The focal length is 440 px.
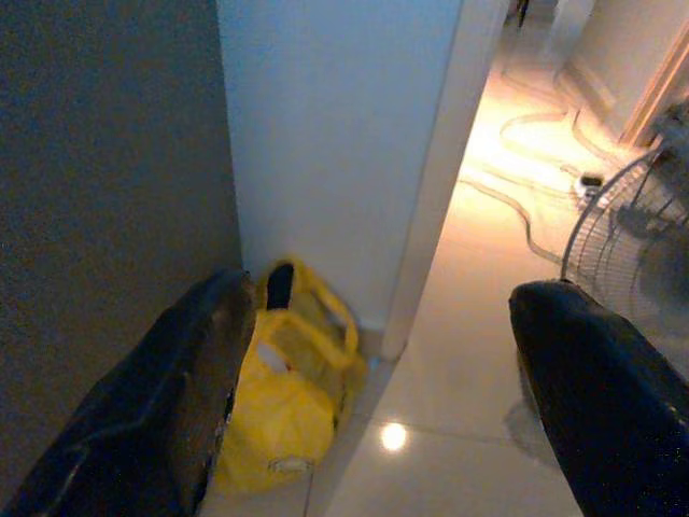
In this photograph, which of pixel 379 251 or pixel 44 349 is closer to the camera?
pixel 44 349

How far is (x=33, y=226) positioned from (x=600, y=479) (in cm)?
31.1

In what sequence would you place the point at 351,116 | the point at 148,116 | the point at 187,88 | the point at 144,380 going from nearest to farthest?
1. the point at 144,380
2. the point at 148,116
3. the point at 187,88
4. the point at 351,116

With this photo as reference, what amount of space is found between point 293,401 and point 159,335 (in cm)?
51.6

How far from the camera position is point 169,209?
445 mm

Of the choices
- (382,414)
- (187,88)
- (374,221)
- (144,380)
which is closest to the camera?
(144,380)

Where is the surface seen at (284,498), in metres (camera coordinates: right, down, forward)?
(-0.098, 0.371, 0.677)

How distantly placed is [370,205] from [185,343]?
59.1 centimetres

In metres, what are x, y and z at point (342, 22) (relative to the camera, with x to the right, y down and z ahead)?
(-0.006, -0.262, 0.488)

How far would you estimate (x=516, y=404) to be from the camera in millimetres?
826

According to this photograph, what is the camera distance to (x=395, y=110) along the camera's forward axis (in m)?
0.548

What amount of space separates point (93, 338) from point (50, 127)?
0.539 ft

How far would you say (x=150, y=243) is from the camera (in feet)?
1.355

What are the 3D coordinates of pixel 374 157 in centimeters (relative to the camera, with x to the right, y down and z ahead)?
(3.5, -13.5, 59.7)

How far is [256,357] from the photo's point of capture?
58.0cm

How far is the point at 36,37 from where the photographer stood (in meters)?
0.249

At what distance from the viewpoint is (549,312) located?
3.38 inches

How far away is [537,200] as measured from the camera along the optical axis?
4.289ft

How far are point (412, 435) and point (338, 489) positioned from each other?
0.524ft

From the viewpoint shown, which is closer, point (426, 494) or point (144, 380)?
point (144, 380)

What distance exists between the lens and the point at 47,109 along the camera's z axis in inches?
10.42

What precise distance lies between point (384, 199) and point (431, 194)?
66mm

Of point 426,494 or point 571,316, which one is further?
point 426,494
